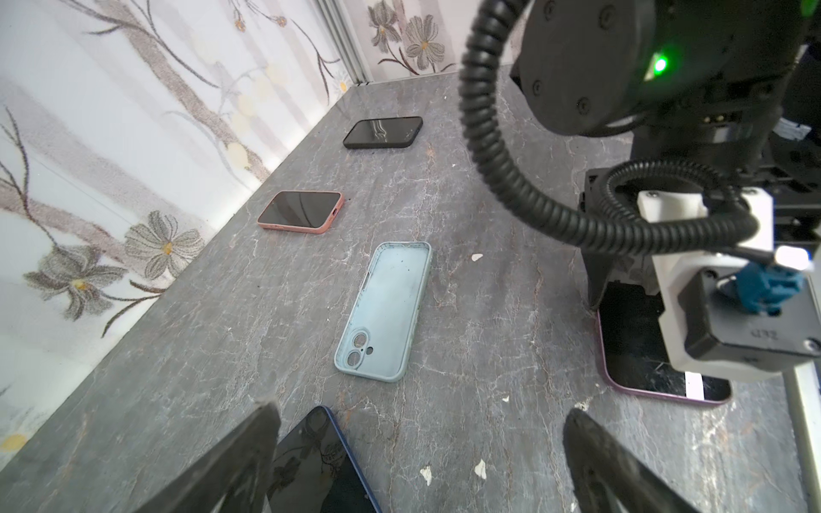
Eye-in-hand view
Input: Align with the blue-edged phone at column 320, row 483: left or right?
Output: left
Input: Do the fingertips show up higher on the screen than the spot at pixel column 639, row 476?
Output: yes
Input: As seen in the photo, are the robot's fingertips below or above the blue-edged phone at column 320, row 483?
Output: above
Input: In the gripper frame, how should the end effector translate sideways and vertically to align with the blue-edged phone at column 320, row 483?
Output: 7.7 cm to the left / 16.6 cm down
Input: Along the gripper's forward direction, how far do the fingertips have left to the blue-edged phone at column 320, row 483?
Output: 6.5 cm
